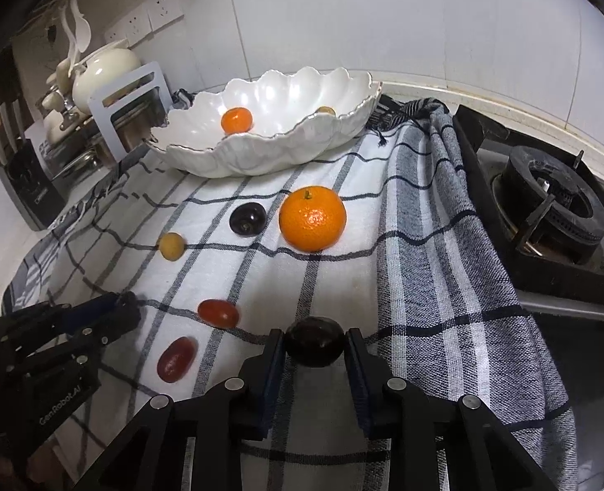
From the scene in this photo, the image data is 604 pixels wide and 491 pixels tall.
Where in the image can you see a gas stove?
(554, 214)

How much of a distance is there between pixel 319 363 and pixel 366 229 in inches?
4.40

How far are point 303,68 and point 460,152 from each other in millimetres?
300

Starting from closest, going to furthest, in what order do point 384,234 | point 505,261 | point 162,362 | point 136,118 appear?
1. point 505,261
2. point 162,362
3. point 384,234
4. point 136,118

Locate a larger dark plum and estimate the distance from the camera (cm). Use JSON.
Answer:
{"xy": [314, 341], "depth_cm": 10.1}

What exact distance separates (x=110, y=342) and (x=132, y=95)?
1.451 feet

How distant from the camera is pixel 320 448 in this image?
0.095m

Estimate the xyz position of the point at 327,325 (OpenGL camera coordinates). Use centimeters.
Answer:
(1.1, -3.5, -10.7)

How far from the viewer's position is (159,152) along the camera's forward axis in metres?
0.214

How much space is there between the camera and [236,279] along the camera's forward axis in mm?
172

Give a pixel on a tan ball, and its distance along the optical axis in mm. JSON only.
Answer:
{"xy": [171, 245], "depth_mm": 188}

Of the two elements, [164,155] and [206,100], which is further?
[206,100]

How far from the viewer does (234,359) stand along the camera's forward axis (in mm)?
135

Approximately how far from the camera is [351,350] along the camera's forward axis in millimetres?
94

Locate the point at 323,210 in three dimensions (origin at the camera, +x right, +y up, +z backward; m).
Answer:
(0.014, 0.022, -0.160)

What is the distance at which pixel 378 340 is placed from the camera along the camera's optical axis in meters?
0.121

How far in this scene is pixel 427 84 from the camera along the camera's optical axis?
0.311 meters

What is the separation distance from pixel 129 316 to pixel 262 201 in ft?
0.481

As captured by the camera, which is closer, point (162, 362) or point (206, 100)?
point (162, 362)

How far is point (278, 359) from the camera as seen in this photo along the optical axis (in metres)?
0.091
